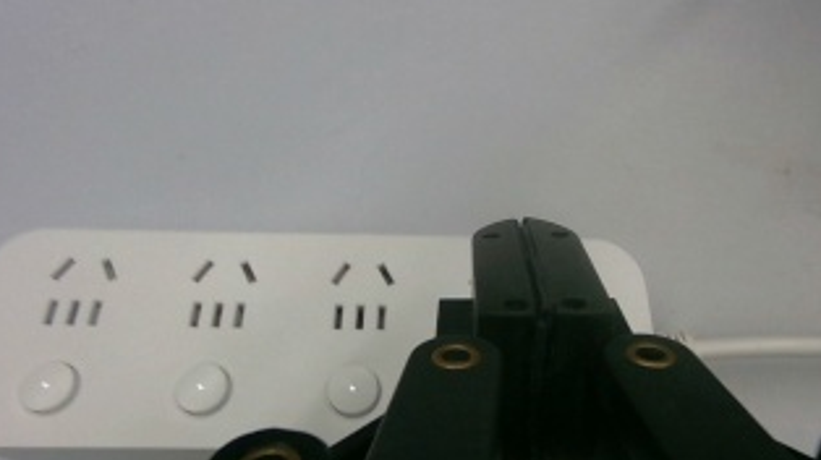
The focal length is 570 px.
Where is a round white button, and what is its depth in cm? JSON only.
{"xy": [354, 382], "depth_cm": 16.1}
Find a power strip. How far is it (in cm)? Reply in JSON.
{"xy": [150, 343], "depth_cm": 16.4}
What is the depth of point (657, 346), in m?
0.08
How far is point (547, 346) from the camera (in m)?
0.08
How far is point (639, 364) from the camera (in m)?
0.07
